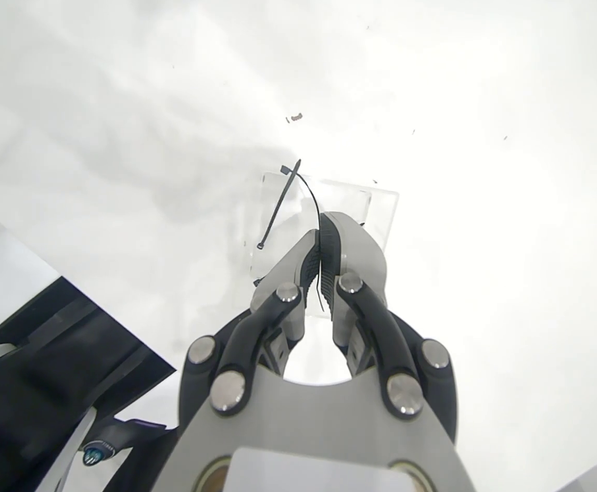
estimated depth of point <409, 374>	0.061 meters.
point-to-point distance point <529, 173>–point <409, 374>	0.219 meters.
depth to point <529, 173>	0.172 meters.
